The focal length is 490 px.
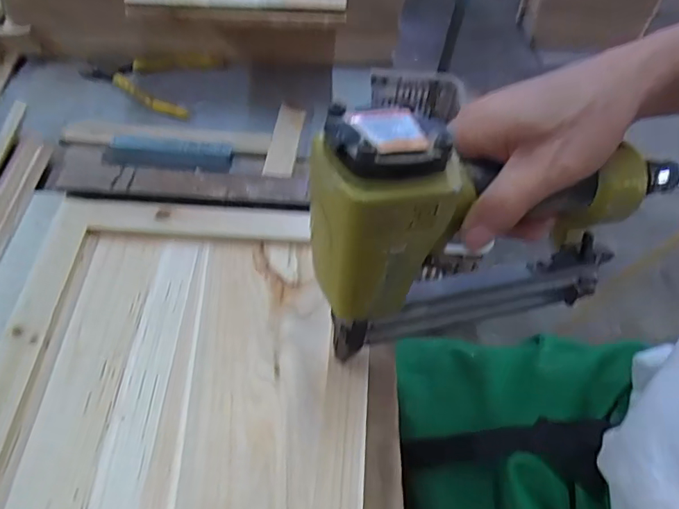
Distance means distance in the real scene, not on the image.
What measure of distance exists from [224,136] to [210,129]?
0.019 m

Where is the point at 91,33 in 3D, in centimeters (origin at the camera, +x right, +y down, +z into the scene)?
(-27.7, -24.8, 54.5)

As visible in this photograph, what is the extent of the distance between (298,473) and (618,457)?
178 millimetres

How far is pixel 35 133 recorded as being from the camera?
1.522 ft

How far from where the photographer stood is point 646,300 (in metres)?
1.081

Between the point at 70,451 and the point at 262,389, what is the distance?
11.7cm

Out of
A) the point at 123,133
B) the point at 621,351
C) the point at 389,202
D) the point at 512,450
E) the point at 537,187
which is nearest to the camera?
the point at 389,202

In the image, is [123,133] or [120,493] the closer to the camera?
[120,493]

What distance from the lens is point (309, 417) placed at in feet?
1.032

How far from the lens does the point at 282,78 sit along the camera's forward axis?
56.3 centimetres

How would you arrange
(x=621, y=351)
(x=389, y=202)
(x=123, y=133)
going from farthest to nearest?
(x=123, y=133) > (x=621, y=351) > (x=389, y=202)

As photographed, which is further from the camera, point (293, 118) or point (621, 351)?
point (293, 118)

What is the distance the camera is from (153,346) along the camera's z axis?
1.094ft

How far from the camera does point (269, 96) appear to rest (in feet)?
1.793

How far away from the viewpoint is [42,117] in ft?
1.585

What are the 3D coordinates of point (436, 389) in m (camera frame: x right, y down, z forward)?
(0.087, 0.122, 0.439)

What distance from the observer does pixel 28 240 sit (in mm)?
378

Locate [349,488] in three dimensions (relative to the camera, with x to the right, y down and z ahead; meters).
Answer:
(0.006, 0.141, 0.292)

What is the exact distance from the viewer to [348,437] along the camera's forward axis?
0.312 meters

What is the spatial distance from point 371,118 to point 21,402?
0.890ft

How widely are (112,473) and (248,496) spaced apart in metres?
0.080

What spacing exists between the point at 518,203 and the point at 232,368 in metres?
0.210

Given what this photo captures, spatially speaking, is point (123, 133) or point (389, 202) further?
point (123, 133)
